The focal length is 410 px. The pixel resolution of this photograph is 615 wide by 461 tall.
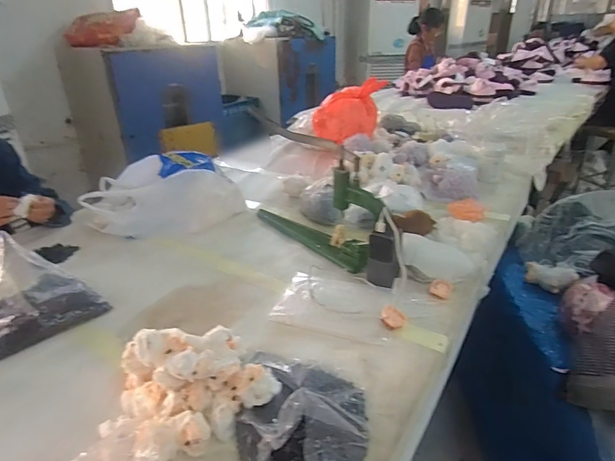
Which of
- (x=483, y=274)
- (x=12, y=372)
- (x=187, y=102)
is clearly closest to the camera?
(x=12, y=372)

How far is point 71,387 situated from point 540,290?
3.552 ft

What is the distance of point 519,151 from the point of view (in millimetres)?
1372

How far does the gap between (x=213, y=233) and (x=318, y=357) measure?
51.4 centimetres

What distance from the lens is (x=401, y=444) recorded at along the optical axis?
53.9 cm

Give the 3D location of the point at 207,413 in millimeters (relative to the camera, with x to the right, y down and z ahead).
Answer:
(-135, 248, 550)

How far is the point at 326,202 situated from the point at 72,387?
0.666 m

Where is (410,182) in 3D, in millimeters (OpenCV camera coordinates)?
(309, -144, 1223)

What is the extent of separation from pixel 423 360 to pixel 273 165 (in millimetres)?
1029

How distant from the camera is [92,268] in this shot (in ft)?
2.932

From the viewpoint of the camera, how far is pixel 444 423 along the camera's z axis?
120.2cm

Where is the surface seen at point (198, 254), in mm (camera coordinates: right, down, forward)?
(-263, 57, 975)

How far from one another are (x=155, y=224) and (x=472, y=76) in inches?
77.07

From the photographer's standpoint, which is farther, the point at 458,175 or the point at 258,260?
the point at 458,175

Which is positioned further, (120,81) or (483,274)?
(120,81)

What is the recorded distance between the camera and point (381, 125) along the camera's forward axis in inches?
64.46

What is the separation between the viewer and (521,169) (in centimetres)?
135.9

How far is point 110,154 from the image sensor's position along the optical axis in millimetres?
2494

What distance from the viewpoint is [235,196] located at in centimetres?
113.6

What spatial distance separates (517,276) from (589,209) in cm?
32.9

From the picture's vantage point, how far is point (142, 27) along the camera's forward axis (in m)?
2.194

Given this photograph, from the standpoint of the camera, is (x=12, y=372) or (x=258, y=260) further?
(x=258, y=260)

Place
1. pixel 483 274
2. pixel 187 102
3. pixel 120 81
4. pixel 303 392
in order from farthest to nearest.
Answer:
1. pixel 187 102
2. pixel 120 81
3. pixel 483 274
4. pixel 303 392
